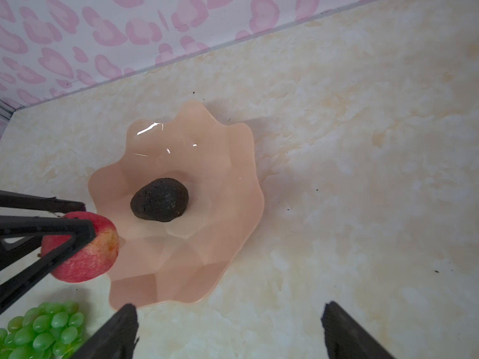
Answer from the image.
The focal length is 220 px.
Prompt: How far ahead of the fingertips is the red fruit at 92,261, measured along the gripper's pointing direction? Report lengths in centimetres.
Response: 7.0 cm.

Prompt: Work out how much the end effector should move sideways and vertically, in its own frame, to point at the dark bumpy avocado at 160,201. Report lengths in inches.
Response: 3.2 in left, 1.7 in down.

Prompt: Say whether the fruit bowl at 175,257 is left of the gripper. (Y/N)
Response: Y.

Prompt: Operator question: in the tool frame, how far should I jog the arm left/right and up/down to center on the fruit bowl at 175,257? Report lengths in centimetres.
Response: 6.5 cm left, 11.2 cm down.

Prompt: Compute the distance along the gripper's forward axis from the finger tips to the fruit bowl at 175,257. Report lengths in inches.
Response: 6.0 in.

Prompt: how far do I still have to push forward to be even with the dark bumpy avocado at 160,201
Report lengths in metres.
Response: 0.171 m.

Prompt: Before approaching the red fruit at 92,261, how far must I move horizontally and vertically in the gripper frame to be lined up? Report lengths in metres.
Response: 0.107 m left, 0.038 m down.

